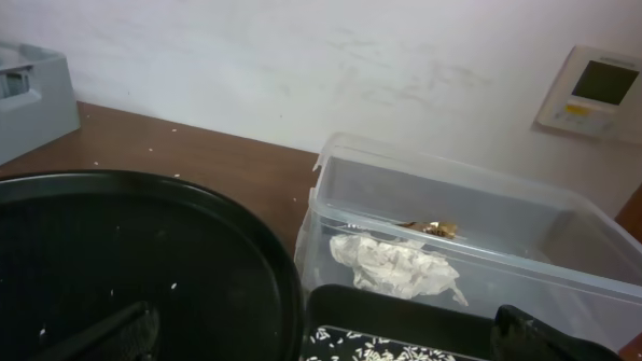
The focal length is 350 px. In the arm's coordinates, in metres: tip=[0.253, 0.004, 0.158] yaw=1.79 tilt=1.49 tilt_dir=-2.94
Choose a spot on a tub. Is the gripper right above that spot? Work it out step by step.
Tub: at (585, 259)
Going straight down, the gripper lands: below the picture
Error right in the picture: about 0.338 m
Error up in the picture: about 0.252 m
Picture right, in the arm's axes = (cos(yaw), sin(yaw)) = (cos(1.79), sin(1.79)) = (-0.217, 0.976)
Picture up, in the arm's axes = (-sin(yaw), cos(yaw)) = (-0.976, -0.217)
Move = error right * picture right + error up * picture up = 0.338 * (-0.217, 0.976) + 0.252 * (-0.976, -0.217) = (-0.319, 0.275) m
Goal = tip + move = (0.253, 0.004) + (-0.319, 0.275) = (-0.066, 0.279) m
Distance to move = sqrt((-0.319)^2 + 0.275^2) = 0.421 m
Lined up (within 0.02 m)? 0.421 >= 0.02, so no
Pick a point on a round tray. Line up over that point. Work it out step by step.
Round tray: at (123, 259)
Going straight down, the gripper lands: below the picture
Error right in the picture: about -0.152 m
Error up in the picture: about 0.181 m
Picture right, in the arm's axes = (cos(yaw), sin(yaw)) = (cos(1.79), sin(1.79)) = (-0.217, 0.976)
Picture up, in the arm's axes = (-sin(yaw), cos(yaw)) = (-0.976, -0.217)
Move = error right * picture right + error up * picture up = -0.152 * (-0.217, 0.976) + 0.181 * (-0.976, -0.217) = (-0.144, -0.188) m
Goal = tip + move = (0.253, 0.004) + (-0.144, -0.188) = (0.109, -0.184) m
Distance to move = sqrt((-0.144)^2 + (-0.188)^2) = 0.237 m
Already lined up (within 0.02 m)? 0.237 >= 0.02, so no
